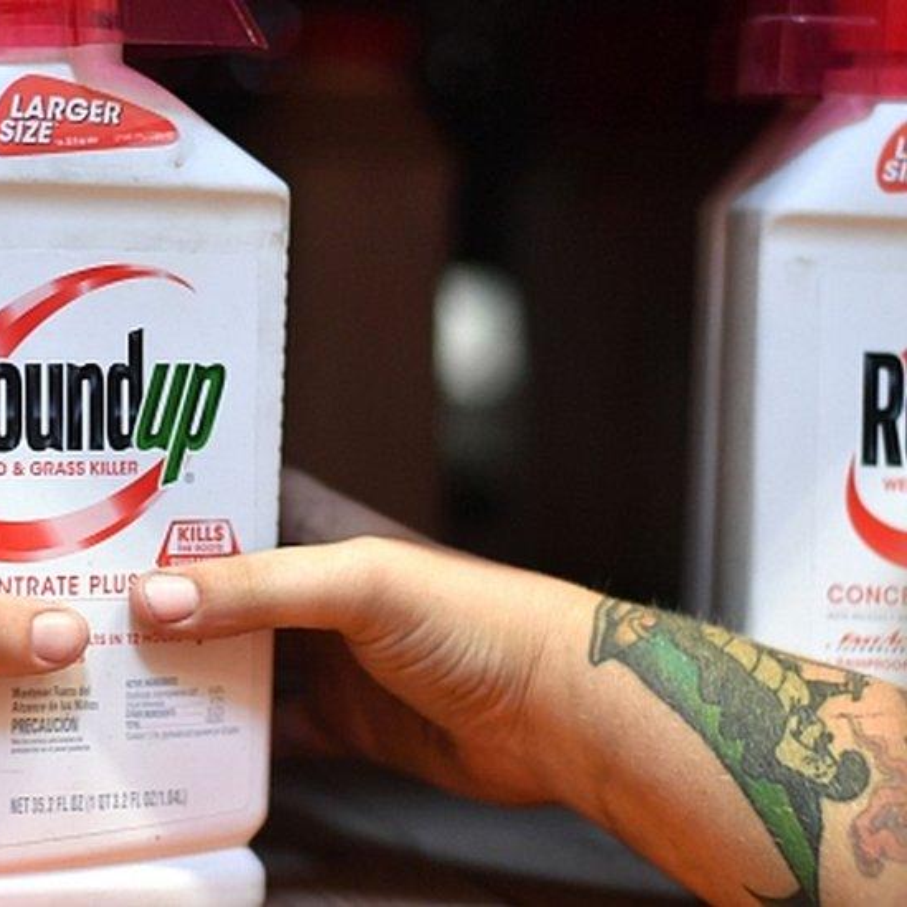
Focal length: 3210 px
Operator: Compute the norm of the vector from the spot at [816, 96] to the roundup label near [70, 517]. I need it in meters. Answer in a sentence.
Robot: From the spot at [816, 96] to the roundup label near [70, 517] it is 0.251 m.
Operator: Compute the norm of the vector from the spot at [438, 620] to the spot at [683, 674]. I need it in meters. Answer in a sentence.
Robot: From the spot at [438, 620] to the spot at [683, 674] it is 0.068 m.
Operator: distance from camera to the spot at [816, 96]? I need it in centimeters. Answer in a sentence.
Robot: The spot at [816, 96] sits 88.5 cm from the camera.
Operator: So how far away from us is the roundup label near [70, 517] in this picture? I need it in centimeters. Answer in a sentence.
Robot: From the viewpoint of this photo, the roundup label near [70, 517] is 79.6 cm away.
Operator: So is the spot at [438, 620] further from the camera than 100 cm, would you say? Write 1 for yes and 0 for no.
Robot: 0
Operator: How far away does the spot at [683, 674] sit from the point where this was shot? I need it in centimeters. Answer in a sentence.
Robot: From the lens, the spot at [683, 674] is about 83.6 cm away.
